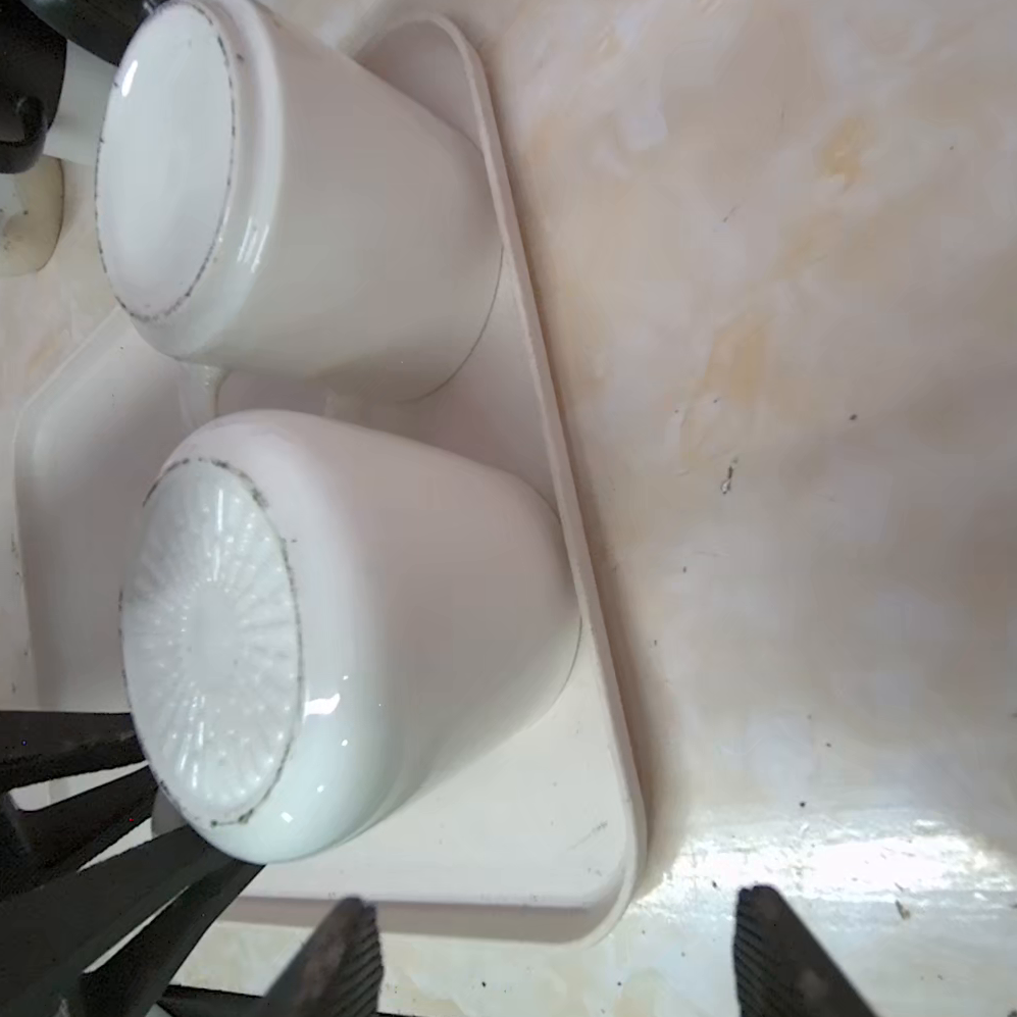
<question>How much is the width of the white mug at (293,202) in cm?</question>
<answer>10.6 centimetres.</answer>
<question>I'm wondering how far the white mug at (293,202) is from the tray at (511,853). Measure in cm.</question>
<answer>17.7 centimetres.</answer>
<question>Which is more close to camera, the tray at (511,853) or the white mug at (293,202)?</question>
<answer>The white mug.</answer>
